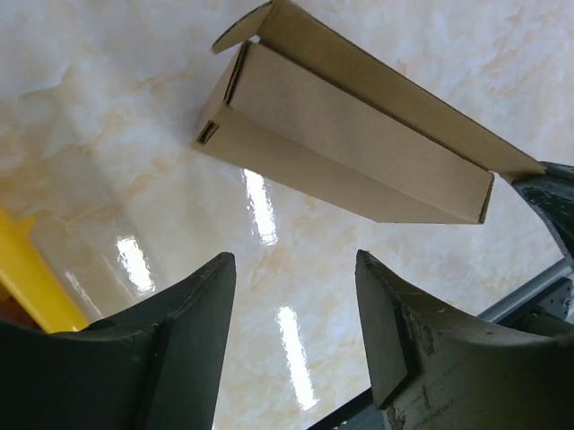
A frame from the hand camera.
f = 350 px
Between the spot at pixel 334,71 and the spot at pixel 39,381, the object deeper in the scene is the spot at pixel 334,71.
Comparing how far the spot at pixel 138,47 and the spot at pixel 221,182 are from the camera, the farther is the spot at pixel 221,182.
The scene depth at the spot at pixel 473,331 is 0.066 metres.
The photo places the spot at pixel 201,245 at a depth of 0.217 metres.
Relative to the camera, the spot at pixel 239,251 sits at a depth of 0.231 metres.
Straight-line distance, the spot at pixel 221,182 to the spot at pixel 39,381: 0.175 metres.
